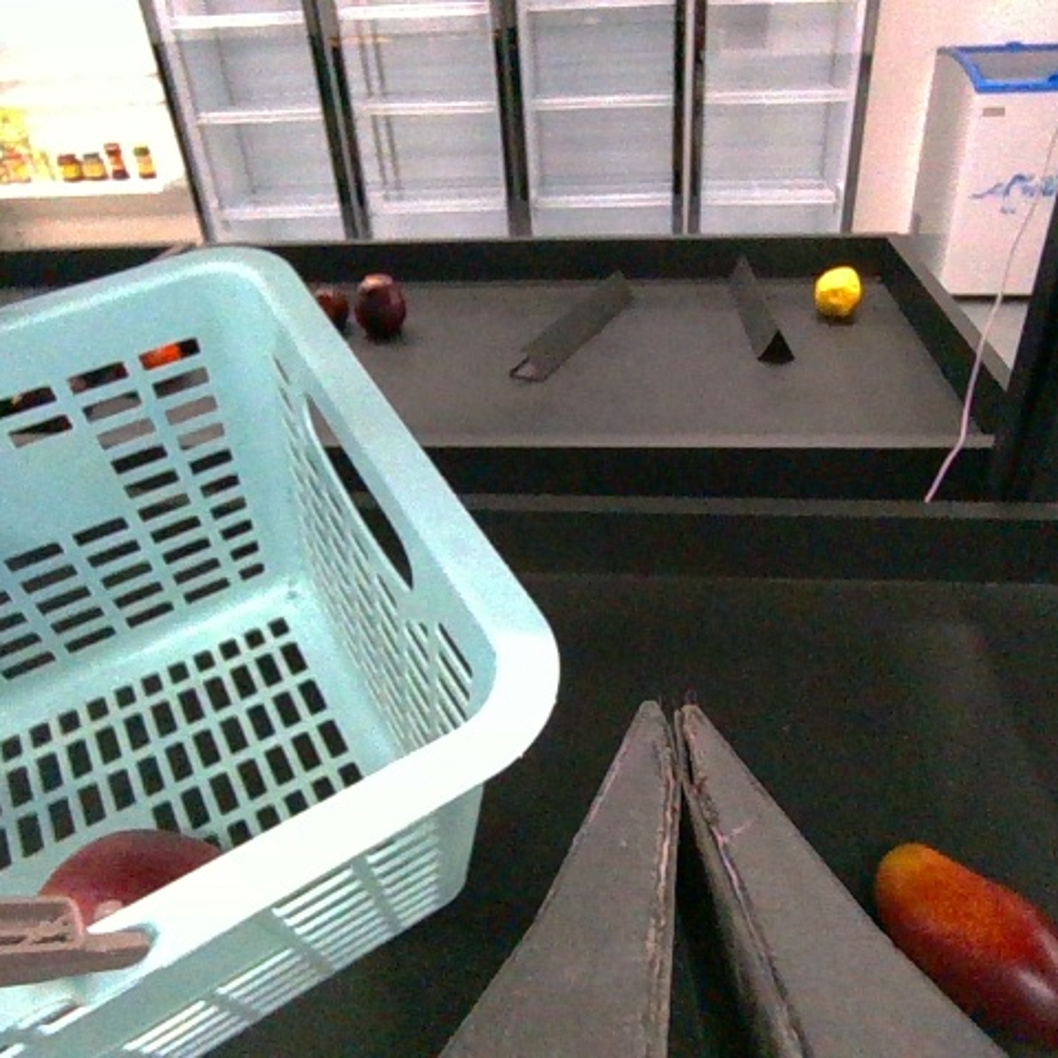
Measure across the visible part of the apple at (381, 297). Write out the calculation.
Physical span ≈ 9.4 cm
Edges: (381, 274), (381, 338)
Span in the image = 338 - 274 = 64 px
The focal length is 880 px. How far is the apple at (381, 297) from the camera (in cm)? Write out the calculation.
Depth = focal length × physical span / span in the image = 880 × 9.4 / 64 = 129.2 cm
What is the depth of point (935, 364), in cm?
118.1
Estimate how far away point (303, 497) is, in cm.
43.0
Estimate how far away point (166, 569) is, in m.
0.45
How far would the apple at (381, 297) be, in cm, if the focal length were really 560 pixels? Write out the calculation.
Depth = focal length × physical span / span in the image = 560 × 9.4 / 64 = 82.2 cm
